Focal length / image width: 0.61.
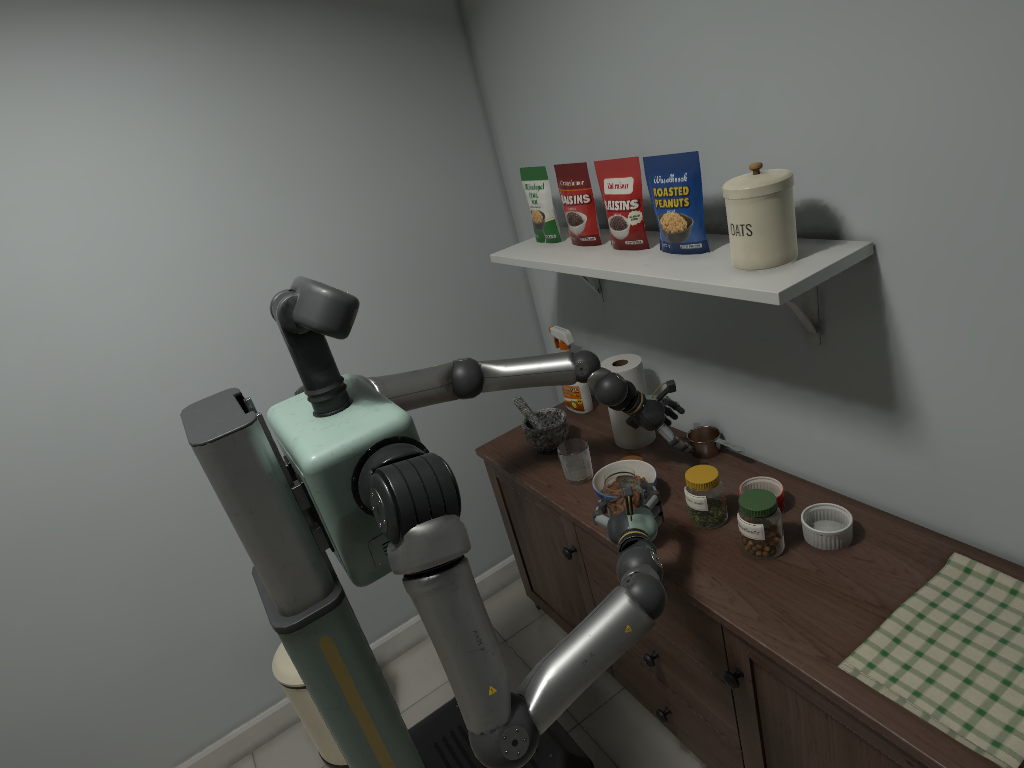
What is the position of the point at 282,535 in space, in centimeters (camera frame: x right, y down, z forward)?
(-34.5, 22.8, 95.8)

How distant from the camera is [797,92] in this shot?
105.7 centimetres

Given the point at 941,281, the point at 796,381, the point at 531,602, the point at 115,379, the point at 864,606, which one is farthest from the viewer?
the point at 531,602

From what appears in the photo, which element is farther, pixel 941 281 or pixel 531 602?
pixel 531 602

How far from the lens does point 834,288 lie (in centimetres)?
115.2

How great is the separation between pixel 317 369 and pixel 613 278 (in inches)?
24.15

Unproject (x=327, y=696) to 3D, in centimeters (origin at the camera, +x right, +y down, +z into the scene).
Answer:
(-30.4, 51.4, 104.9)

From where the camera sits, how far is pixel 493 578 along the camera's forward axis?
2.27m

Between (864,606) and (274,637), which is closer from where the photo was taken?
(864,606)

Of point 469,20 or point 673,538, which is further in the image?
point 469,20

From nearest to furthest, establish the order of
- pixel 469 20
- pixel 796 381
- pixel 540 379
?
pixel 796 381 < pixel 540 379 < pixel 469 20

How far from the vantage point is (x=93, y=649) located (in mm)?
1656

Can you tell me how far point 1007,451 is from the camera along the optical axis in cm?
101.5

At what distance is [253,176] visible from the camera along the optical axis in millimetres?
1593

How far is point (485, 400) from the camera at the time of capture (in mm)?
2099

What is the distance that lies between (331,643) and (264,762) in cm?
121.1

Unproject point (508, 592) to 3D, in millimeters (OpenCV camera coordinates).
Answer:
(-13, 748, 2287)

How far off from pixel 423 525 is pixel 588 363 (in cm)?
67.5

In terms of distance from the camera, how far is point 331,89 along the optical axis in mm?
1639

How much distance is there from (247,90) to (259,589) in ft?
3.85

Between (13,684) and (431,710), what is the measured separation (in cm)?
107.5

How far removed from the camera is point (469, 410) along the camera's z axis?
207.7cm

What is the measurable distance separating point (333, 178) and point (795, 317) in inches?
47.05
